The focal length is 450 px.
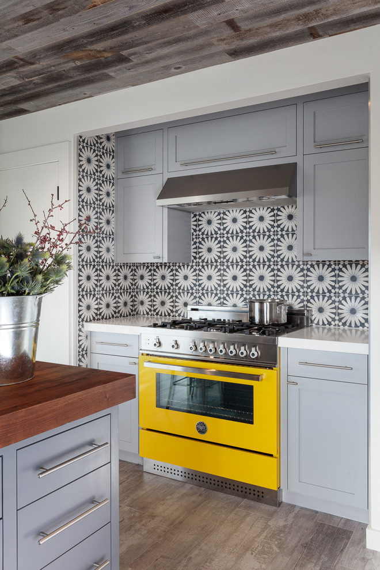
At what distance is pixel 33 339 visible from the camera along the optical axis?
1389 millimetres

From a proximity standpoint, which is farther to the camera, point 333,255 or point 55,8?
point 333,255

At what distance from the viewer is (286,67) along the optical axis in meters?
2.39

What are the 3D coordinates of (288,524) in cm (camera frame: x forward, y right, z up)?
(237, 53, -127)

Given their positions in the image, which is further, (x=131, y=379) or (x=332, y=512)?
(x=332, y=512)

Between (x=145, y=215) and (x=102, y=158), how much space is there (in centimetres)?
58

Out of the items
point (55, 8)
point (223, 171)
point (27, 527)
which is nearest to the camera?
point (27, 527)

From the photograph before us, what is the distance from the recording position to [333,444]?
95.1 inches

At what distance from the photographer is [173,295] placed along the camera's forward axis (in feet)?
12.1

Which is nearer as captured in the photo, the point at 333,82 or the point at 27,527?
the point at 27,527

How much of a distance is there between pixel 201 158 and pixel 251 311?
112 cm

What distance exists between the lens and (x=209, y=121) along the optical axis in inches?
121

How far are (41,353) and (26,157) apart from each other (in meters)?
1.50

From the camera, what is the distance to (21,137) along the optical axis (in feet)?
11.5

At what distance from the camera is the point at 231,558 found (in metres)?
2.08

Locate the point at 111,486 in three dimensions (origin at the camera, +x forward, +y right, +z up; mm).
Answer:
(1472, -258, -665)

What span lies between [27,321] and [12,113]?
2.70 m

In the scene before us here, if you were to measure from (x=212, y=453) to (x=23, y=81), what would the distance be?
2.64 metres

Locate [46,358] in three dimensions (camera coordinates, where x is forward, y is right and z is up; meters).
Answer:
(3.35, -1.08, -0.56)

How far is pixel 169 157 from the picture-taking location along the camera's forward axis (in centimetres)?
326

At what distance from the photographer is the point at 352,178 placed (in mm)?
2611

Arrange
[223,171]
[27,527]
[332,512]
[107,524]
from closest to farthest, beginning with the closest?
[27,527] < [107,524] < [332,512] < [223,171]

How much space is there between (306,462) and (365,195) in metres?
1.55
